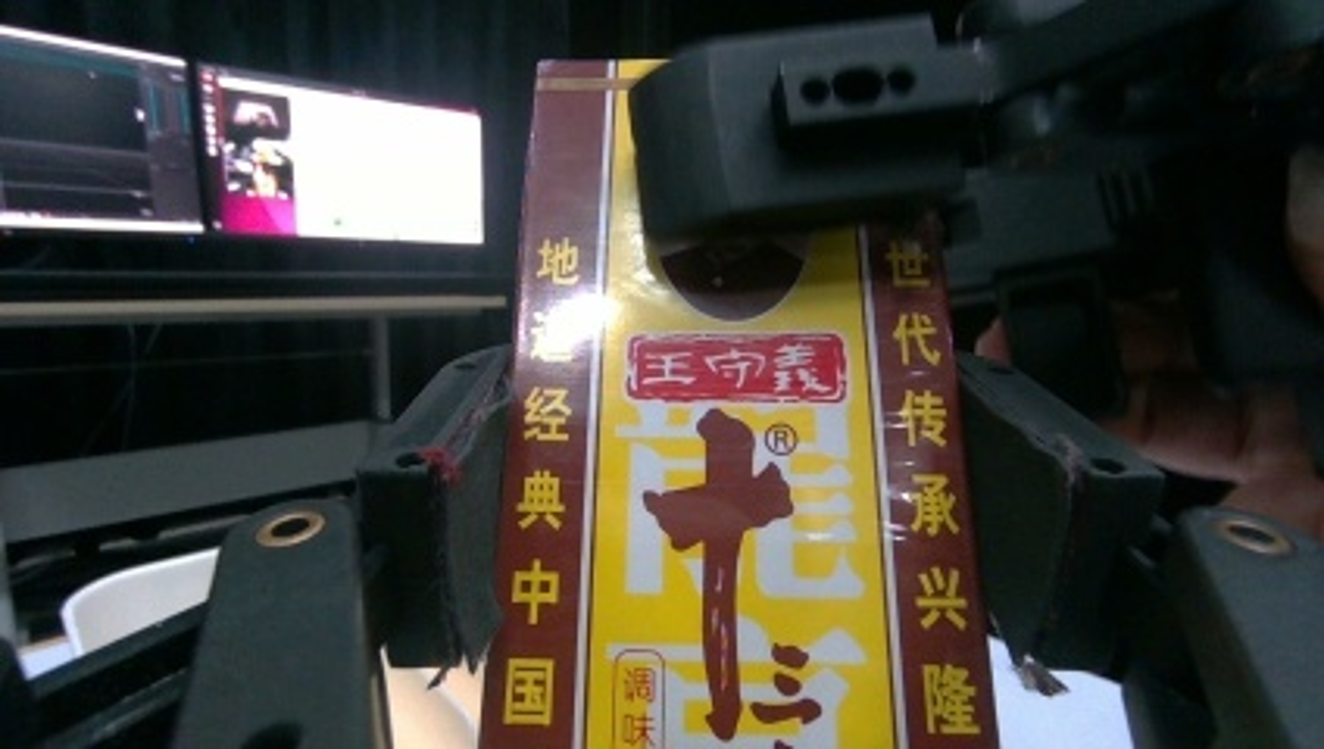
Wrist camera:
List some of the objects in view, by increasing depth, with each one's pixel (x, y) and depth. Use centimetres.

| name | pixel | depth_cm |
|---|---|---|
| white bowl | [107, 610] | 25.2 |
| computer monitor | [92, 135] | 129.0 |
| computer monitor | [282, 154] | 149.4 |

